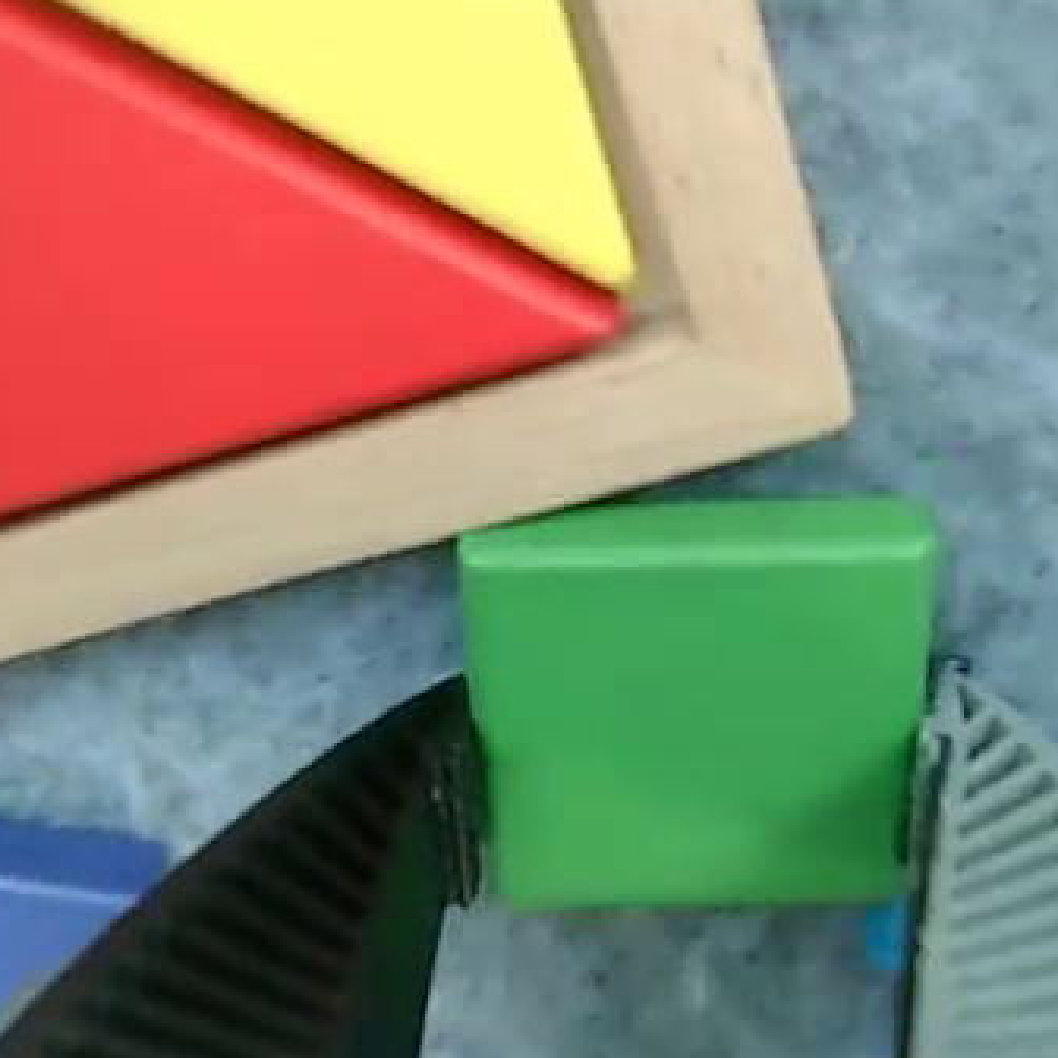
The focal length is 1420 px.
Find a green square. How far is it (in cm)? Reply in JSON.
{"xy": [700, 672], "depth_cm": 11.9}
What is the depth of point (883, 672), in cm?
11.8
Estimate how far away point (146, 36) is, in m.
0.10
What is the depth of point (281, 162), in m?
0.10
